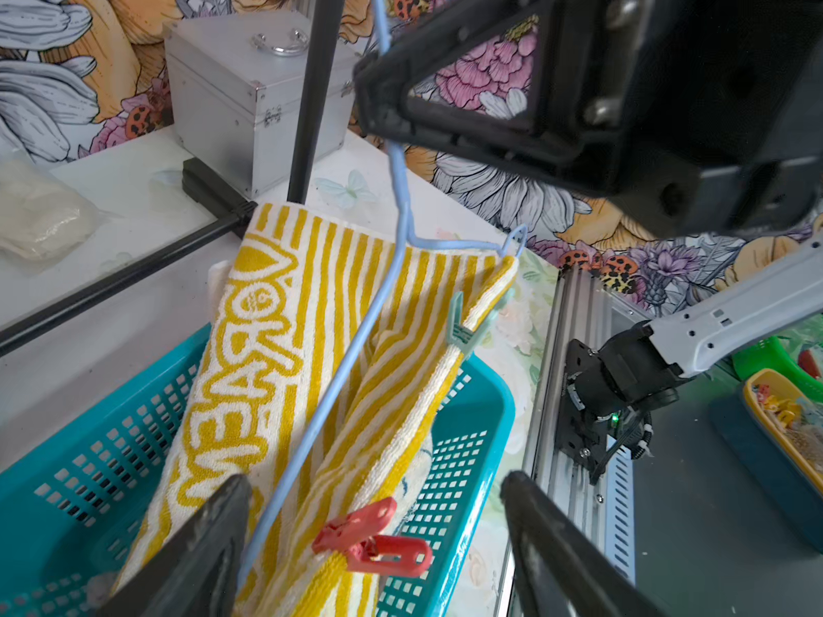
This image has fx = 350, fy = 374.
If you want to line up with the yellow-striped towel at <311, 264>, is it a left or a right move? Left.
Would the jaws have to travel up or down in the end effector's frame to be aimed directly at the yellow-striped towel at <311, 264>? Down.
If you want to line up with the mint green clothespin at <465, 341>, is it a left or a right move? Right.
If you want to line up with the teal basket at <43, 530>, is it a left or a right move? Left.
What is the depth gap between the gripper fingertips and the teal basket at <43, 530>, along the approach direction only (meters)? 0.075 meters.
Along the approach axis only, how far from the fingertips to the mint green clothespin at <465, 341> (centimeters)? 10.4 centimeters.
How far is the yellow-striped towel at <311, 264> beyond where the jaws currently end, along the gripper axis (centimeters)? 23.3 centimeters.
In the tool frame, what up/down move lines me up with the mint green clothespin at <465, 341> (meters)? Down by 0.022 meters.
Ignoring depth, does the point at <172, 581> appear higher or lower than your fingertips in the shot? Lower.
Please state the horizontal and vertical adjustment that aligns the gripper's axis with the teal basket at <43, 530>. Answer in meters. Left by 0.219 meters, down by 0.140 meters.
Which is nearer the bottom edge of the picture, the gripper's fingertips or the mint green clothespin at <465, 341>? The gripper's fingertips.
